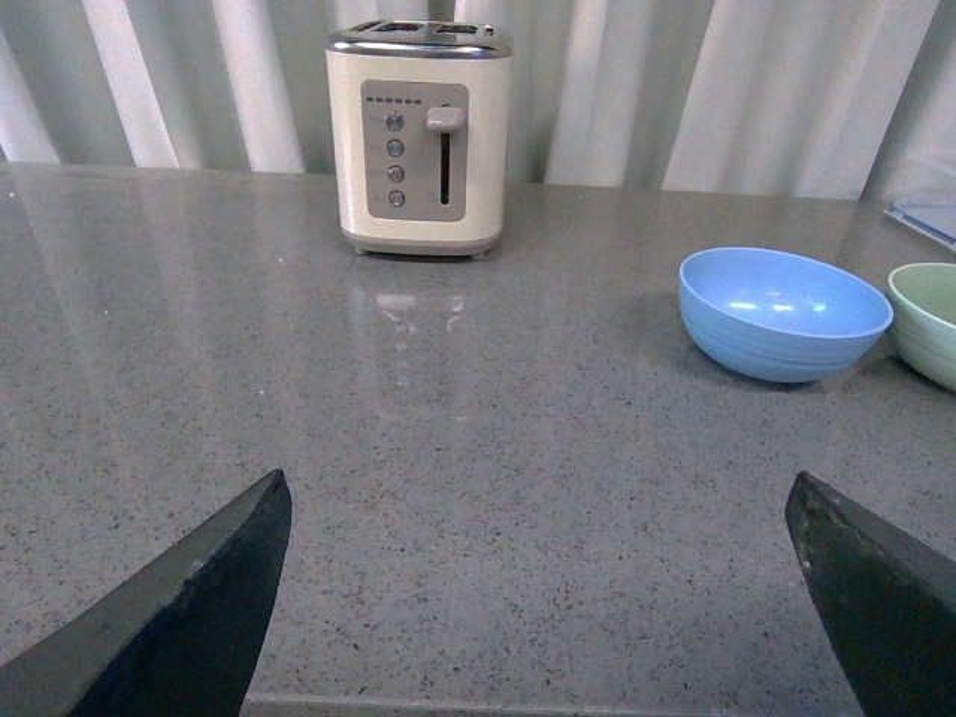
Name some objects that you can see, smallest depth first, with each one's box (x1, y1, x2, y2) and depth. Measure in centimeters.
green bowl: [887, 263, 956, 391]; 44.4 cm
blue bowl: [680, 246, 893, 382]; 44.5 cm
cream toaster: [326, 21, 512, 258]; 46.1 cm

